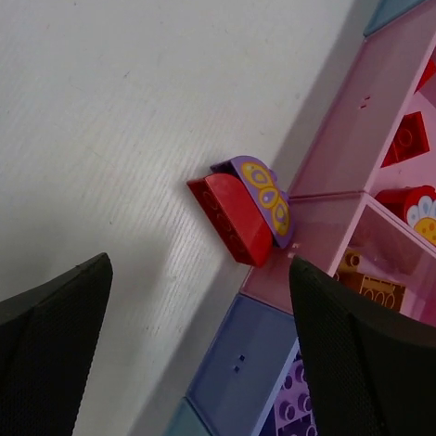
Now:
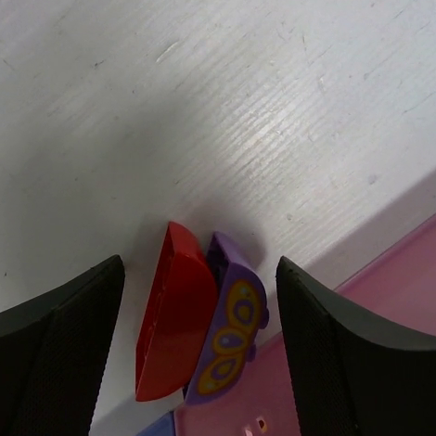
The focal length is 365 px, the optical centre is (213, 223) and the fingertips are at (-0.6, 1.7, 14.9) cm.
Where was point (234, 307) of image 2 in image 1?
[252, 178]
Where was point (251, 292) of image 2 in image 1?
[253, 165]
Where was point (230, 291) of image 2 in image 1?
[243, 173]
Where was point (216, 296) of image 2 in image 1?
[241, 182]
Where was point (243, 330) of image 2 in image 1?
[268, 186]
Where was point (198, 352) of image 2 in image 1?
[260, 216]
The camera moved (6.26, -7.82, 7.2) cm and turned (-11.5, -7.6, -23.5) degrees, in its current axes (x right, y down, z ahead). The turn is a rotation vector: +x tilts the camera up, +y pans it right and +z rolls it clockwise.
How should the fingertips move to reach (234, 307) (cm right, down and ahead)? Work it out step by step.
Match in image 1: (252, 178)
Lens distortion: small
Corrected for the turn = (252, 178) rotated by (11.5, 7.6, 23.5) degrees = (335, 132)
Parallax in y = 132 − 307 = -175 px
Pixels from centre = 132 − 223 = -91 px
Depth = (focal length × move down − pixels from centre × move ahead) ÷ parallax = (365 × (-7.82) − (-91) × 7.2) ÷ (-175) = (-2854.3 − (-655.2)) ÷ (-175) = -2199.1 ÷ (-175) = 12.6 cm
Right of the camera = (x − centre x) × depth ÷ focal length = (234 − 213) × 12.6 ÷ 365 = 0.7 cm
Down from the camera = (y − centre y) × depth ÷ focal length = (307 − 223) × 12.6 ÷ 365 = 2.9 cm
From the fingertips = (right, down, depth) − fingertips = (0.7, 2.9, 12.6) − (-0.6, 1.7, 14.9) = (1.3, 1.2, -2.3) cm
Between the fingers? maybe
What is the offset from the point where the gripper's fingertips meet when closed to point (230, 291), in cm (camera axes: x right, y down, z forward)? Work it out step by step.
Match in image 1: (243, 173)
Lens distortion: small
Corrected for the turn = (243, 173) rotated by (11.5, 7.6, 23.5) degrees = (328, 123)
Parallax in y = 123 − 291 = -168 px
Pixels from centre = 123 − 223 = -100 px
Depth = (focal length × move down − pixels from centre × move ahead) ÷ parallax = (365 × (-7.82) − (-100) × 7.2) ÷ (-168) = (-2854.3 − (-720)) ÷ (-168) = -2134.3 ÷ (-168) = 12.7 cm
Right of the camera = (x − centre x) × depth ÷ focal length = (230 − 213) × 12.7 ÷ 365 = 0.6 cm
Down from the camera = (y − centre y) × depth ÷ focal length = (291 − 223) × 12.7 ÷ 365 = 2.4 cm
From the fingertips = (right, down, depth) − fingertips = (0.6, 2.4, 12.7) − (-0.6, 1.7, 14.9) = (1.2, 0.7, -2.2) cm
Between the fingers? maybe
